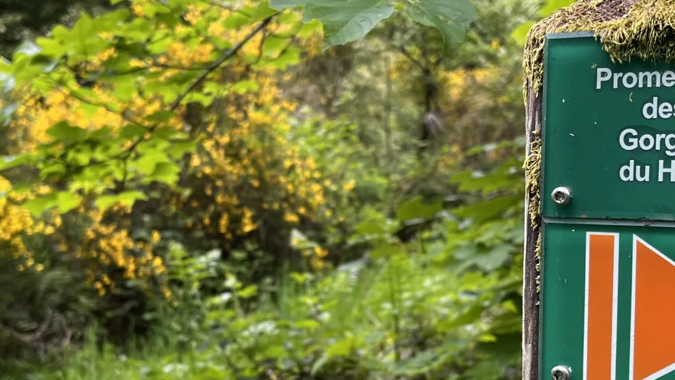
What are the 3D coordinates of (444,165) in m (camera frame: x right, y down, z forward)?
(1.09, -0.24, 8.56)

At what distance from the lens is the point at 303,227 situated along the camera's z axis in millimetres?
7705

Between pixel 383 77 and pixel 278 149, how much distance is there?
11.9ft

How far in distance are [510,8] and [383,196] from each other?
2818 millimetres

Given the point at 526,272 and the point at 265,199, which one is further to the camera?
the point at 265,199

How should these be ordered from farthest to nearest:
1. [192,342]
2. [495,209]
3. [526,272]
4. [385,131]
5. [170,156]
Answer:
[385,131] > [192,342] > [170,156] > [495,209] > [526,272]

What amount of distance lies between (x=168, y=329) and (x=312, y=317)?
1.57 m

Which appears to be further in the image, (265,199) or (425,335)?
(265,199)

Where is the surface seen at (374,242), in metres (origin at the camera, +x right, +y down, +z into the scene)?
(0.20, 0.30, 4.63)

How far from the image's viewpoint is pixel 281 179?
23.7ft

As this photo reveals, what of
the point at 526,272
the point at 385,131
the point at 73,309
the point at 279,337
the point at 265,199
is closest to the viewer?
the point at 526,272

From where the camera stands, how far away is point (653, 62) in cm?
92

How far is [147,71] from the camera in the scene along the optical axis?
240 centimetres

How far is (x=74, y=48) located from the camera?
86.2 inches

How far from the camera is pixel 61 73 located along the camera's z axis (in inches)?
89.7

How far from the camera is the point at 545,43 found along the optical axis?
988 millimetres

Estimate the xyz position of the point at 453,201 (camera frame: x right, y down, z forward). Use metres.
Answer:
(0.41, 0.04, 2.99)

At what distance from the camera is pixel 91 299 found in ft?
20.2

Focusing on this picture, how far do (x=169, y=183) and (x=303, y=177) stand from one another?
188 inches

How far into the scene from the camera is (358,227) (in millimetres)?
2747

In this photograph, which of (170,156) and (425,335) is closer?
(170,156)

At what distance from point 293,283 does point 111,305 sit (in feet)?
5.00

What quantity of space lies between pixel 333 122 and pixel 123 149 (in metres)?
6.00
